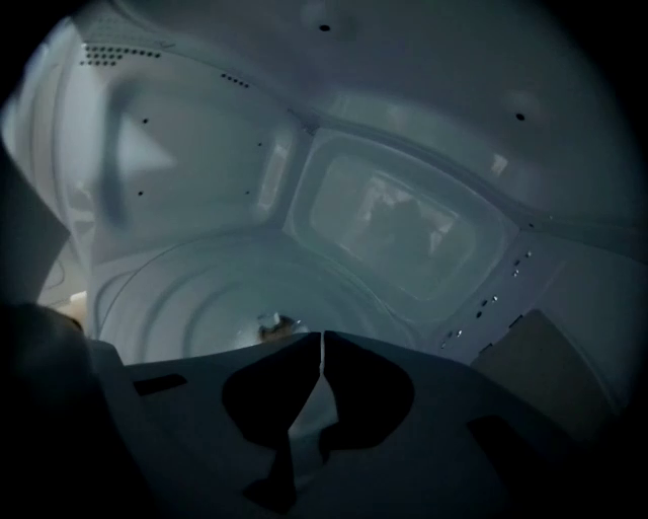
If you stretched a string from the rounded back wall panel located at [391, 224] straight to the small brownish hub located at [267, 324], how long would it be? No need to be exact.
Straight line: 0.17 meters.
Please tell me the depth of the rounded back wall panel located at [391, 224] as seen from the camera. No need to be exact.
Roughly 0.18 meters.
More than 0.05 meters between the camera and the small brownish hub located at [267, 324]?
yep
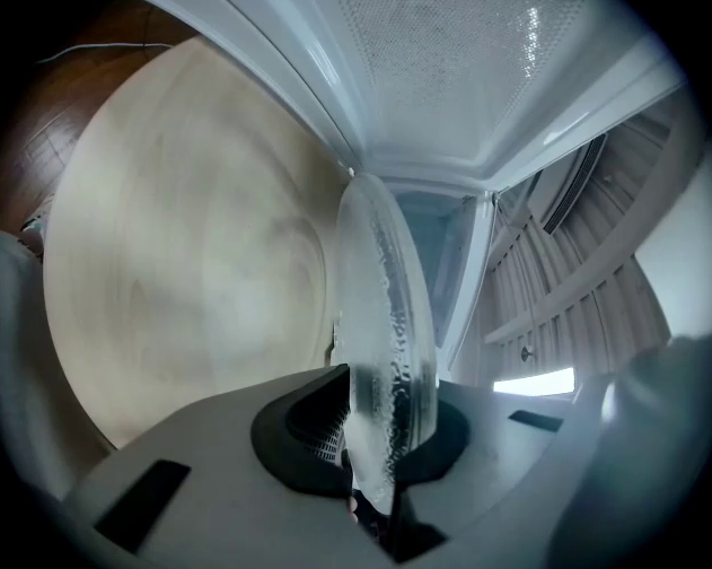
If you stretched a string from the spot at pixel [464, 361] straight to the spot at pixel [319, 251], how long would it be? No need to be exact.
Straight line: 3.45 meters.
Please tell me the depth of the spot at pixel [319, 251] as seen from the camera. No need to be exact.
Roughly 0.23 meters.
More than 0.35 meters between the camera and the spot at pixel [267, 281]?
nope
